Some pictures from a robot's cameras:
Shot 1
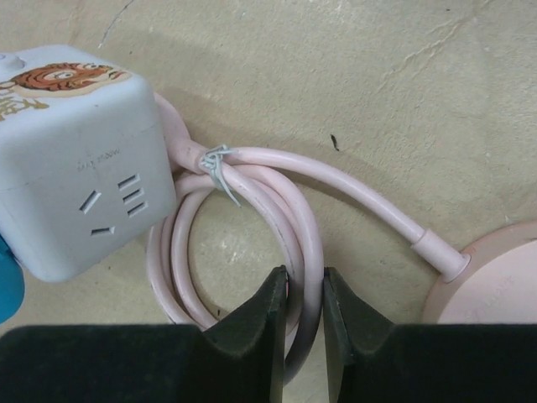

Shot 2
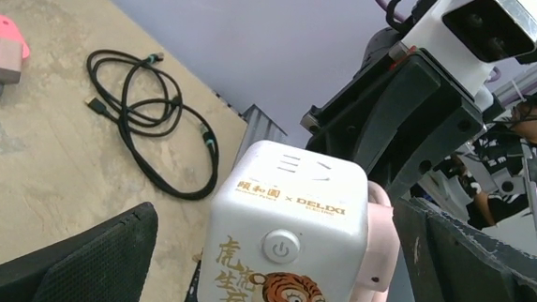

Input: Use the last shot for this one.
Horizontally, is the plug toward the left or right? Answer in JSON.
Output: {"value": "left"}
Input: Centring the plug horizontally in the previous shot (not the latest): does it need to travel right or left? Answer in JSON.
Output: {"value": "right"}
